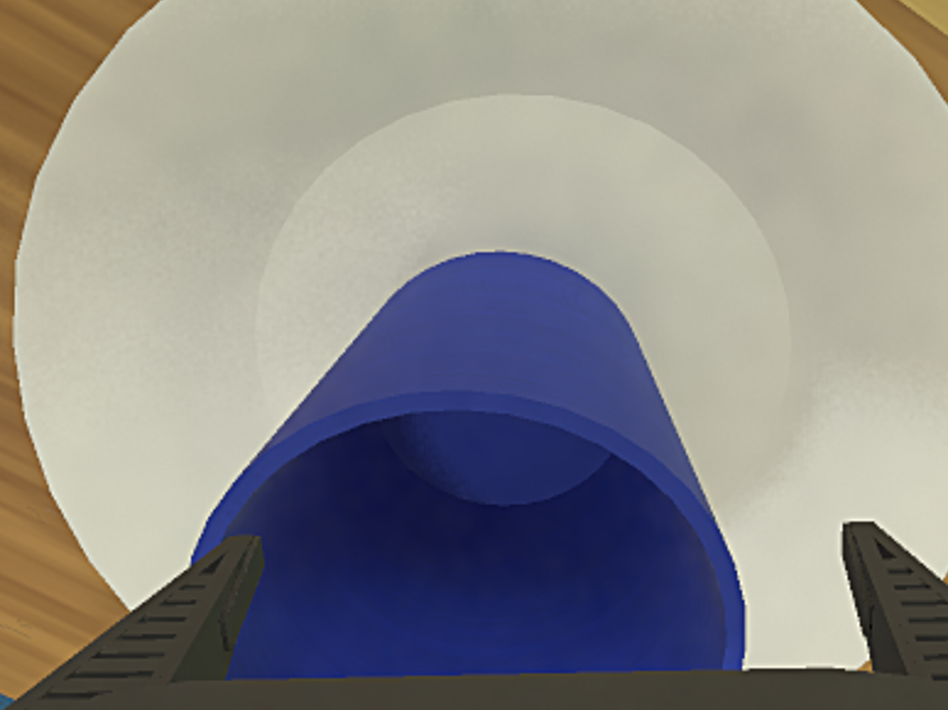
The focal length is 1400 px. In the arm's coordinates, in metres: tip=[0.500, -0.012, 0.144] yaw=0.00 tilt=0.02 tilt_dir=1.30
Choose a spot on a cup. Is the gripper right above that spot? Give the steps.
Cup: pixel (483, 498)
Where the gripper would land: (564, 316)
Error right in the picture ≈ -0.020 m
Error up in the picture ≈ -0.050 m
Picture right, in the arm's axes = (cos(yaw), sin(yaw)) = (cos(0.00), sin(0.00)) = (1.000, 0.000)
Picture up, in the arm's axes = (-sin(yaw), cos(yaw)) = (0.000, 1.000)
Move = error right · picture right + error up · picture up = -0.020 · (1.000, 0.000) + (-0.050) · (0.000, 1.000) = (-0.020, -0.050) m
New position = tip + move = (0.500, -0.012) + (-0.020, -0.050) = (0.480, -0.062) m
Distance to move = √((-0.020)² + (-0.050)²) = 0.054 m
Lined up (within 0.02 m)? 0.054 ≥ 0.02, so no
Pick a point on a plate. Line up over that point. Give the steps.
Plate: pixel (547, 138)
Where the gripper would land: (564, 316)
Error right in the picture ≈ -0.003 m
Error up in the picture ≈ 0.026 m
Picture right, in the arm's axes = (cos(yaw), sin(yaw)) = (cos(0.00), sin(0.00)) = (1.000, 0.000)
Picture up, in the arm's axes = (-sin(yaw), cos(yaw)) = (0.000, 1.000)
Move = error right · picture right + error up · picture up = -0.003 · (1.000, 0.000) + 0.026 · (0.000, 1.000) = (-0.003, 0.026) m
New position = tip + move = (0.500, -0.012) + (-0.003, 0.026) = (0.497, 0.014) m
Distance to move = √((-0.003)² + 0.026²) = 0.026 m
Lined up to begin with (within 0.02 m)? 0.026 ≥ 0.02, so no
